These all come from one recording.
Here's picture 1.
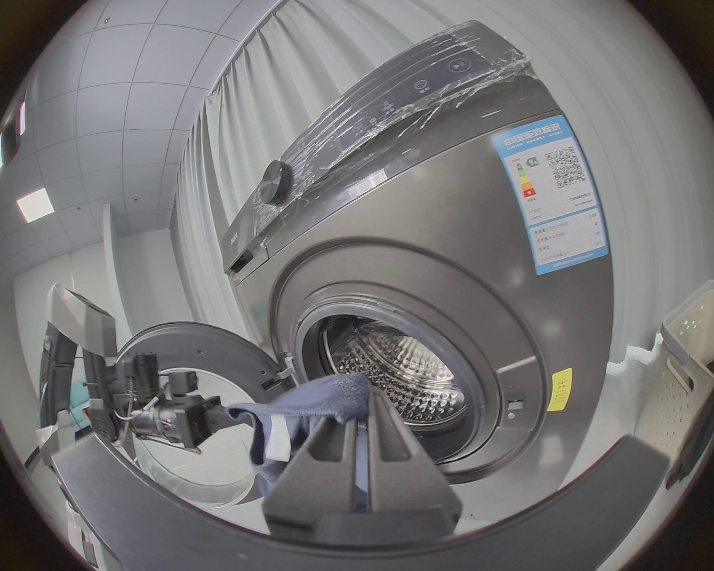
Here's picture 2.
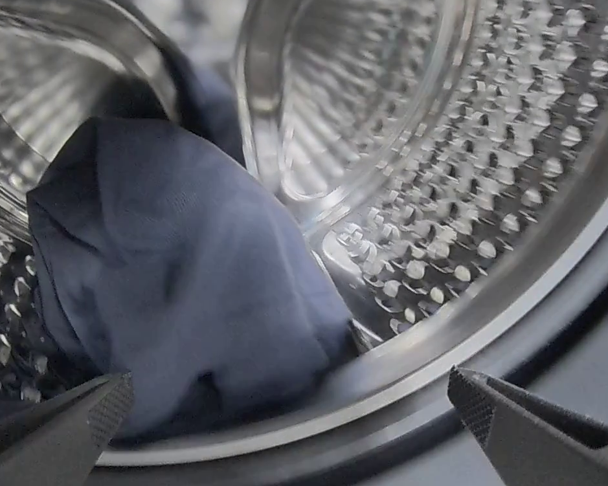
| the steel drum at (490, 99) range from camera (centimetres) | 25.2 |
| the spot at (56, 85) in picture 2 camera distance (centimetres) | 19.1 |
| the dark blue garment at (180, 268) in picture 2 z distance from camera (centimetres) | 14.9 |
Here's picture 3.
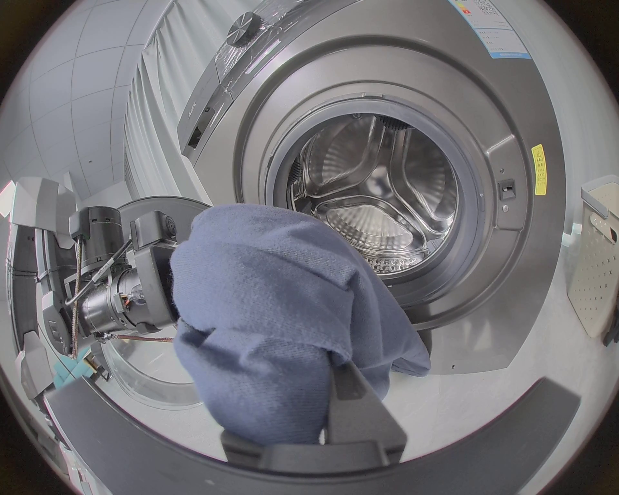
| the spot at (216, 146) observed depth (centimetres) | 25.6 |
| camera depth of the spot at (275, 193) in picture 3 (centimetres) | 26.8 |
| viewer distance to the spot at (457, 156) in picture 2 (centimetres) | 28.2 |
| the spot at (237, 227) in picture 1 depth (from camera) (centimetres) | 33.7 |
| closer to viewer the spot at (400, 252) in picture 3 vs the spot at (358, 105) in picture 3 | spot at (358, 105) in picture 3 |
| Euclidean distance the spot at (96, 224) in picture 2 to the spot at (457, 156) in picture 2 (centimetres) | 28.6 |
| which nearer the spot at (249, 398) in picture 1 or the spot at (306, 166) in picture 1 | spot at (306, 166) in picture 1 |
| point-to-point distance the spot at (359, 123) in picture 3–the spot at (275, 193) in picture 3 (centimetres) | 33.4 |
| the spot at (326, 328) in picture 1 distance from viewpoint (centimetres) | 36.1 |
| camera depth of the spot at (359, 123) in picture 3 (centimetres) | 38.3 |
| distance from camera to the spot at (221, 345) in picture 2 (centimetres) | 14.6 |
